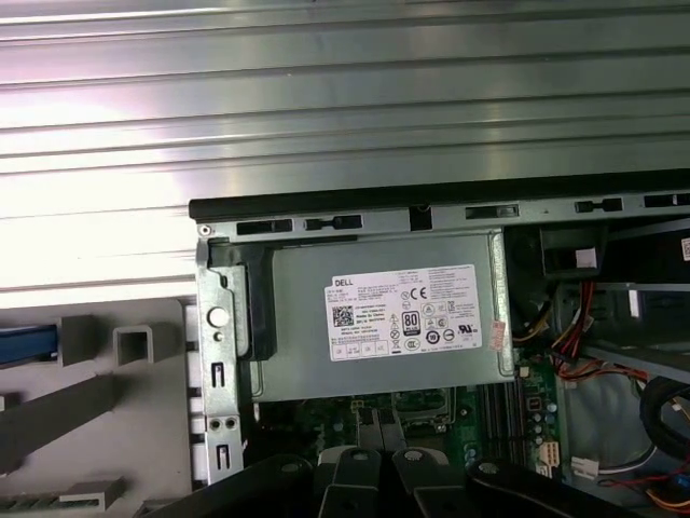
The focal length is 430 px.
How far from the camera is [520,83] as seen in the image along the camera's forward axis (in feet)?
1.27

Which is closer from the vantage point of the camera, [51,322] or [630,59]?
[51,322]

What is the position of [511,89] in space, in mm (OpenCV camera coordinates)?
(152, -160, 386)

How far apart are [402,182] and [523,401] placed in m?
0.21

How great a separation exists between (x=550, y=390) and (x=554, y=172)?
19.2 centimetres

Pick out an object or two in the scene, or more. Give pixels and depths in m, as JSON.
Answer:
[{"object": "disk", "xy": [22, 343], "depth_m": 0.291}]

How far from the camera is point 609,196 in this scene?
0.21 meters

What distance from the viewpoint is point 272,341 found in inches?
8.30

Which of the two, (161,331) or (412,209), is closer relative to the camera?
(412,209)

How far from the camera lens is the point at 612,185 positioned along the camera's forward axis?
21.1 cm

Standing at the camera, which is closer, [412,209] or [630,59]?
[412,209]

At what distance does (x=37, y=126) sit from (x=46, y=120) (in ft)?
0.03

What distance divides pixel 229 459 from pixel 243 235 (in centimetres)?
10.4

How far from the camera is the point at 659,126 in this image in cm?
38.9

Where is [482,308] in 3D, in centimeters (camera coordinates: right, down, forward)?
(7.0, 2.2, 21.7)

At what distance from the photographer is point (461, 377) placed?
0.707 ft

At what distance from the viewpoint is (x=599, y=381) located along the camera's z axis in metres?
0.37

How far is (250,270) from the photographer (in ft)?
0.67
